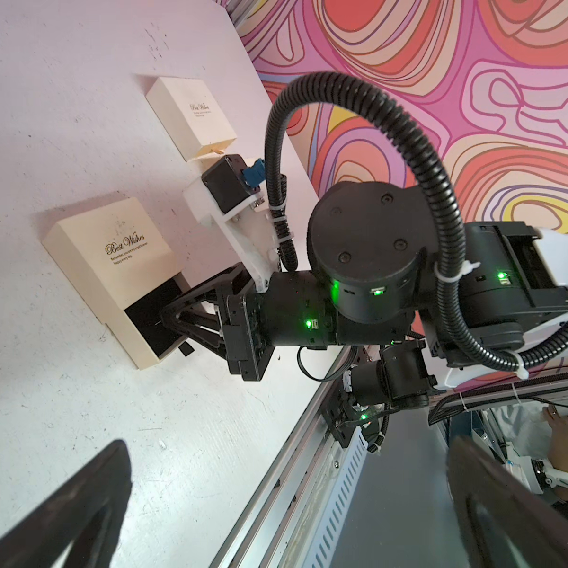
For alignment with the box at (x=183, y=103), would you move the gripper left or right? Left.
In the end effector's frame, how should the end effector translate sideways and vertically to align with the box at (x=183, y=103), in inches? 5.1 in left, 3.6 in up.
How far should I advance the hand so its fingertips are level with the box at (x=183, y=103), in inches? 15.7 in.
